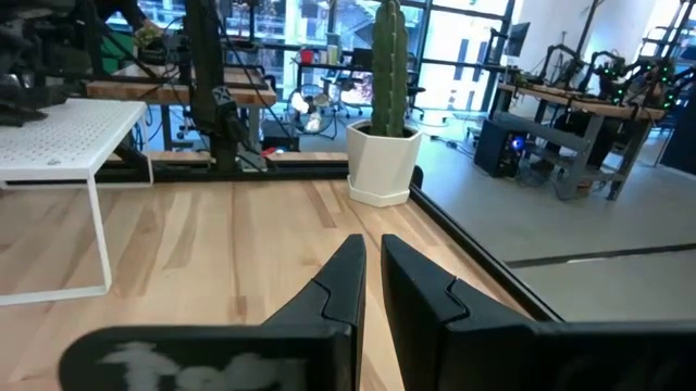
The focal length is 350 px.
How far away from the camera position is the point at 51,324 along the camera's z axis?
1.146 ft

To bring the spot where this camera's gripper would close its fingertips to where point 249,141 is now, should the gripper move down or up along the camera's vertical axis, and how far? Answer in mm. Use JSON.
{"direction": "up", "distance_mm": 123}

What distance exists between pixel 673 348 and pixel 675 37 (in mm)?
4739

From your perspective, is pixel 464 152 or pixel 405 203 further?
pixel 464 152

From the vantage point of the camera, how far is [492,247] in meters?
2.294

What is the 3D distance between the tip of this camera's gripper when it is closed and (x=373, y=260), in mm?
413

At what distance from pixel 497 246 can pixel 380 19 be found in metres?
2.039

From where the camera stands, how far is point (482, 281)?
1.609 ft

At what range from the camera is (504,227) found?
100.42 inches

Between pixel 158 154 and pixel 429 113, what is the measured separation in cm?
467.3

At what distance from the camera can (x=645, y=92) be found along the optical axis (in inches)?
116.35

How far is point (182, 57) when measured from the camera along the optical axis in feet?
5.136

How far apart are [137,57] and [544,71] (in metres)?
3.553

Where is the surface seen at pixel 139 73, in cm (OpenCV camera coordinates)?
(-97.6, -56.9, 166.8)

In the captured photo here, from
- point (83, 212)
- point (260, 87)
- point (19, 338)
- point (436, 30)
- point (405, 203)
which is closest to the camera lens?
point (19, 338)

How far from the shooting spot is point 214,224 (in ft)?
1.829

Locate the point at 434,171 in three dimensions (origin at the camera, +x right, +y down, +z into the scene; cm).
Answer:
(88.2, -22.0, 351.7)

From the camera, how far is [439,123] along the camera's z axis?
5.073 metres

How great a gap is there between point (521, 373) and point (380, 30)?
0.642 metres

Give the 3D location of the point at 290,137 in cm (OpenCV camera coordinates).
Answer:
(-35.8, -36.7, 233.6)

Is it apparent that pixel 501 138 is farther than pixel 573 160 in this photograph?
Yes

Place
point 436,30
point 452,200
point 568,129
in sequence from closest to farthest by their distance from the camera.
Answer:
point 452,200, point 568,129, point 436,30

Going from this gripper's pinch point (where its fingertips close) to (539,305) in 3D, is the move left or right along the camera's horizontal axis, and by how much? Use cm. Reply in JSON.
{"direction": "right", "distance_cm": 23.1}

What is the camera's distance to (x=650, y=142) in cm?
438.8

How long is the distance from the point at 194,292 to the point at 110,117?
0.284m

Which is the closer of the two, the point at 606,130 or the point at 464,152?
the point at 606,130

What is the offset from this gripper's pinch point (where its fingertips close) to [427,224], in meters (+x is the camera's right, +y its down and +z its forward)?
(0.136, 0.037, 0.523)
